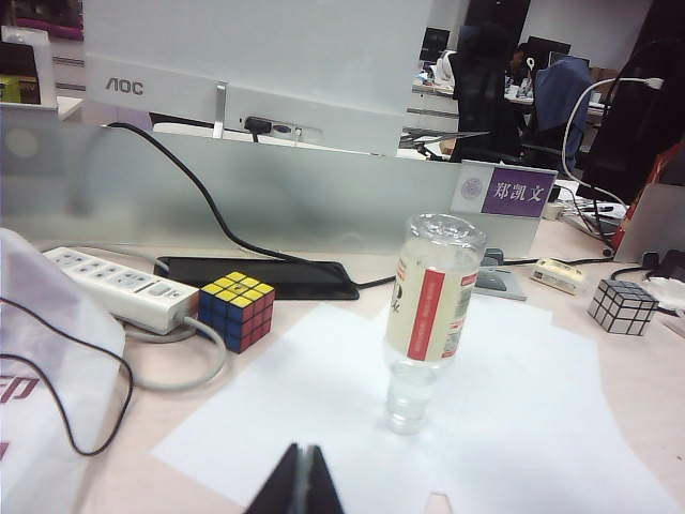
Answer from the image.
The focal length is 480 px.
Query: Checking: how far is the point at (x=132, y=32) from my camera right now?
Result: 77.1 centimetres
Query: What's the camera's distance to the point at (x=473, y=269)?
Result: 37.4 centimetres
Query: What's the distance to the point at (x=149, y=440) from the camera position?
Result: 39.7 centimetres
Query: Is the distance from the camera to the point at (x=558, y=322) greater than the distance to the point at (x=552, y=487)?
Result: Yes
